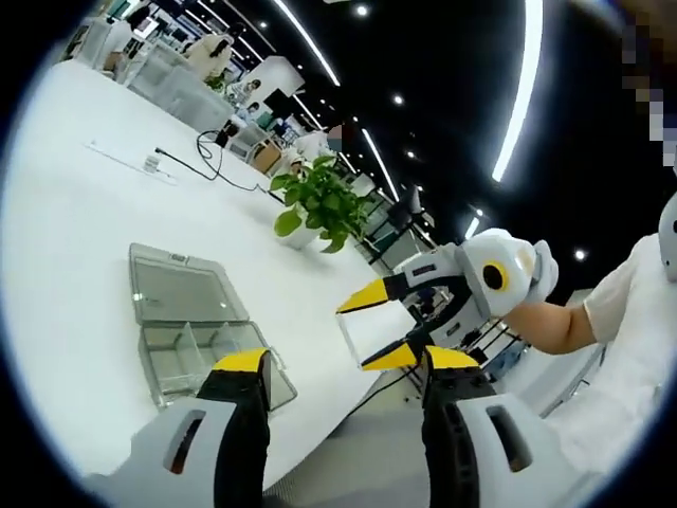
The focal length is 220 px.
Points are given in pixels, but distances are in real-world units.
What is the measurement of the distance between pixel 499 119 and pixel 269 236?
299.5cm

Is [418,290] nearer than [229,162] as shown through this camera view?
Yes

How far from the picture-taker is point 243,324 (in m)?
0.264

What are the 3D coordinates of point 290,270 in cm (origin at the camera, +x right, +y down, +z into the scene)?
(-15.1, 4.9, 61.4)

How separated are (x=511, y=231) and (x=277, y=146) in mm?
5055

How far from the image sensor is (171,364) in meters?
0.164

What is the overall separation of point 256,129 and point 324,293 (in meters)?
2.803

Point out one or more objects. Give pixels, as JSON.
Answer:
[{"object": "open clear plastic box", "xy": [200, 360]}]

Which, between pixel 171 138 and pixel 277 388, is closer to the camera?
pixel 277 388

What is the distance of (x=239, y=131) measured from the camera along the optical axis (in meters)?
2.302

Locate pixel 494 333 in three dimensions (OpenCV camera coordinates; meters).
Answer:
(3.595, 1.934, 4.180)

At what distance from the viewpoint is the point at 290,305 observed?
477 mm

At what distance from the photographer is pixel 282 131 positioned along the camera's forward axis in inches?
180.60

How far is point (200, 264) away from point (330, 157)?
1.929 feet

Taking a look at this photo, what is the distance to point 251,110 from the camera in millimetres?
3216

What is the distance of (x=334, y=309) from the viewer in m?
0.659

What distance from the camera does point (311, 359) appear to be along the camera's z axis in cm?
38.6
